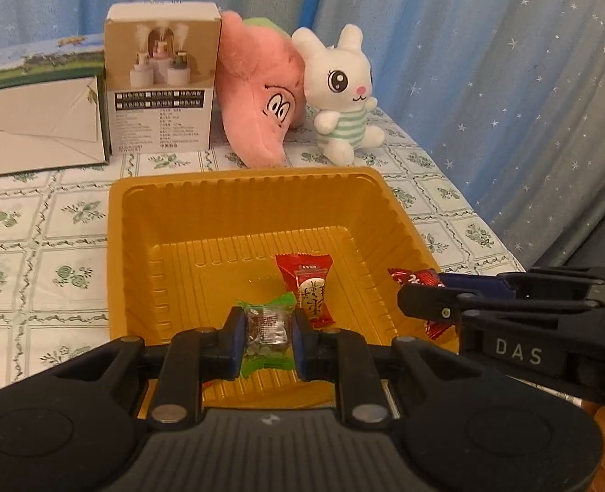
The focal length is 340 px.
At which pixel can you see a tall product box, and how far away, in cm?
[161,83], 34.4 cm

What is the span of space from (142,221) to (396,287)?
0.25 meters

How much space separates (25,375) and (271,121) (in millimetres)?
388

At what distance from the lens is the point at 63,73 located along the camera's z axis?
0.888 feet

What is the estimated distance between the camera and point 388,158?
21.03 inches

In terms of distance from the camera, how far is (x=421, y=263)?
1.003ft

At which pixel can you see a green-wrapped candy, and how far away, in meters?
[266, 331], 0.146 meters

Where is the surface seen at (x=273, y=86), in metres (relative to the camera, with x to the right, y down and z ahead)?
(-0.035, -0.207, 0.412)

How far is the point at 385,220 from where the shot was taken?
34.4 cm

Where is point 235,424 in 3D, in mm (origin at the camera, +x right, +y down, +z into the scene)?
(-12, 34, 58)

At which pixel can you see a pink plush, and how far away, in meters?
[264, 93], 0.408 meters

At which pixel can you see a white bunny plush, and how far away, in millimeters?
(343, 93), 411 millimeters

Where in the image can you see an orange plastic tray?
(150,236)

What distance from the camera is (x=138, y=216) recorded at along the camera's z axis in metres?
0.28

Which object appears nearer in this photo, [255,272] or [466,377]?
[466,377]

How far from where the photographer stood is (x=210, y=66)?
35.1cm

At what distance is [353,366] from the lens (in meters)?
0.08

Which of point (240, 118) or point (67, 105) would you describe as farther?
point (240, 118)

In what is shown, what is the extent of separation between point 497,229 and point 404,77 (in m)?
0.71

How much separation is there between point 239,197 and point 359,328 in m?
0.17

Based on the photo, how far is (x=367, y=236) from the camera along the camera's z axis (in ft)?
1.20

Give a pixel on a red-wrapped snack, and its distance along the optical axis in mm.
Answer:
[310, 290], 282 mm

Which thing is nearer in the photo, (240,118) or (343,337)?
(343,337)
